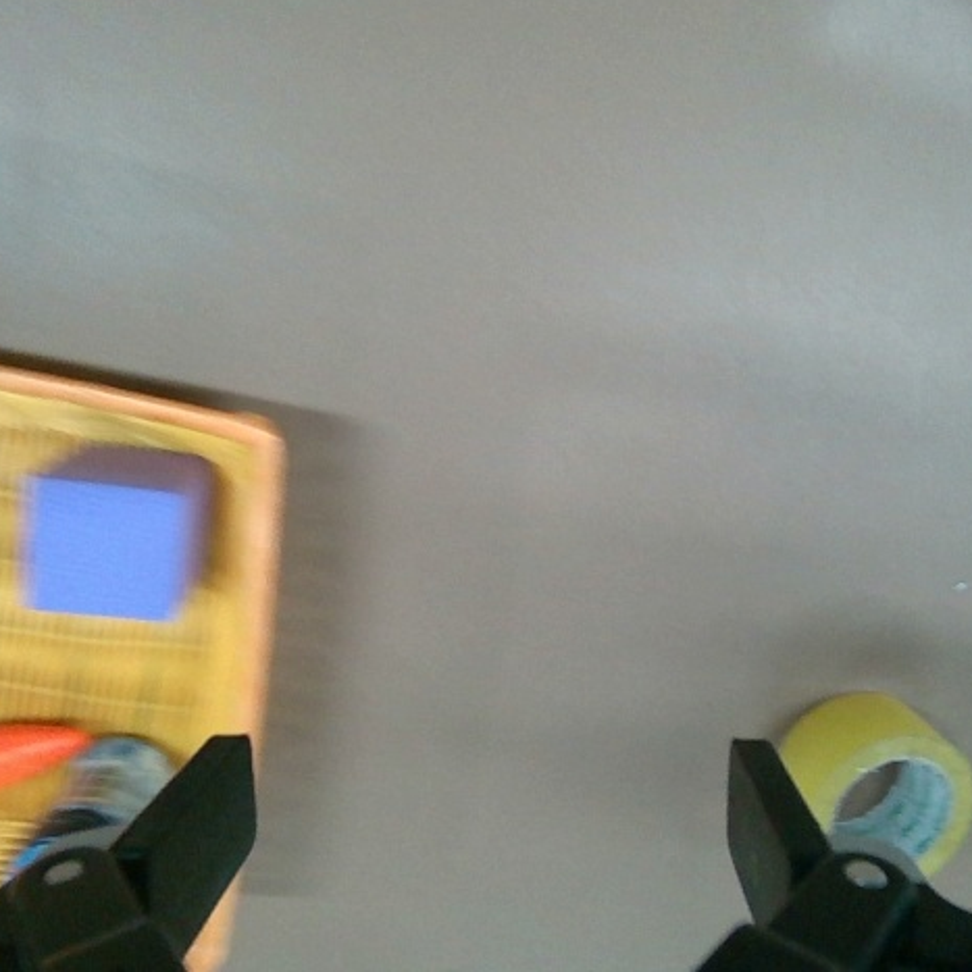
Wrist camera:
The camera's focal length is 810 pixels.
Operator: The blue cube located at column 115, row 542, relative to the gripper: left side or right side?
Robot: left
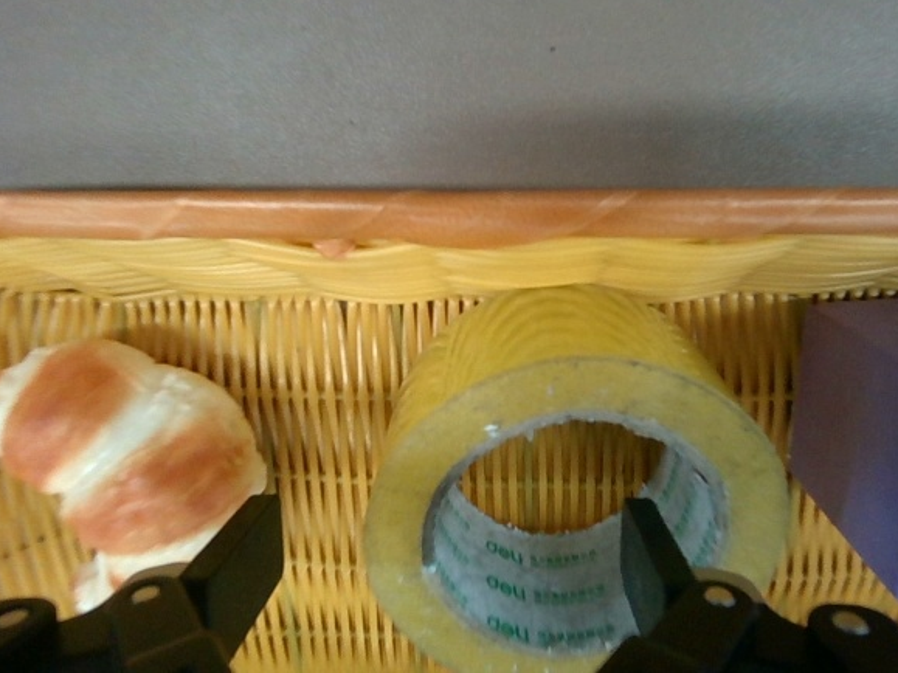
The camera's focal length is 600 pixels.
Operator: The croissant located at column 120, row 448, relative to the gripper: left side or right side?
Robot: left
